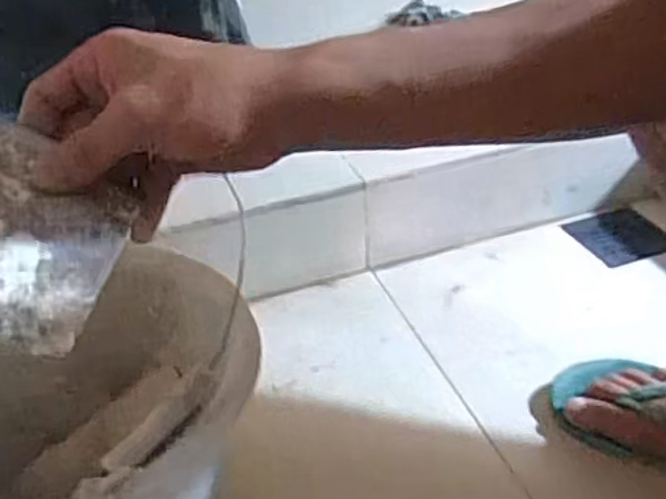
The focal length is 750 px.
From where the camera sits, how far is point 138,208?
355 millimetres

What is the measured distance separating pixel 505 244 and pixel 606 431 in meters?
0.296

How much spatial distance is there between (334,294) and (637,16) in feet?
1.656

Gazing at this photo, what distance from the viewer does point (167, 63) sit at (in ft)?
1.060

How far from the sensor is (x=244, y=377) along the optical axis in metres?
0.451

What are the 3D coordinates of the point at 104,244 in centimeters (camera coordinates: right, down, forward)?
(-10.3, -0.2, 33.9)

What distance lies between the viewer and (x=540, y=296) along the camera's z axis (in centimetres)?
80.0

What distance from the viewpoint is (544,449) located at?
62.7cm

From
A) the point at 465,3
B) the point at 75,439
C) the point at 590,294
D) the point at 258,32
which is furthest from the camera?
the point at 465,3

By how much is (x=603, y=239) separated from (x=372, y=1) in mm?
756

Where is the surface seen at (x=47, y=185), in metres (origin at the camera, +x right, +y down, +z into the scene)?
(-0.130, -0.029, 0.340)

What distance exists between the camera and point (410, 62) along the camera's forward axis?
348 mm

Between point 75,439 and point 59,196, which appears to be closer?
point 59,196

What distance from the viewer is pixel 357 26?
1441 millimetres

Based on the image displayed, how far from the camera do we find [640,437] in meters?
0.613

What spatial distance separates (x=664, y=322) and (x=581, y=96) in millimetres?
432

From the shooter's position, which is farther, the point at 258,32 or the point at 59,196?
the point at 258,32

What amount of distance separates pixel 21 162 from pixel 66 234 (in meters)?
0.040

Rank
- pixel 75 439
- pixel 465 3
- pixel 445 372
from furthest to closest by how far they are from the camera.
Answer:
pixel 465 3, pixel 445 372, pixel 75 439

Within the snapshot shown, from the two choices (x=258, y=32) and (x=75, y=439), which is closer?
(x=75, y=439)

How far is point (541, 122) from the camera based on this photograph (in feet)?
1.247

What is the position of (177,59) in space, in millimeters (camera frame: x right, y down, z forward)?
(-67, -82, 326)

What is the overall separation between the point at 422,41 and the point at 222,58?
9.3cm
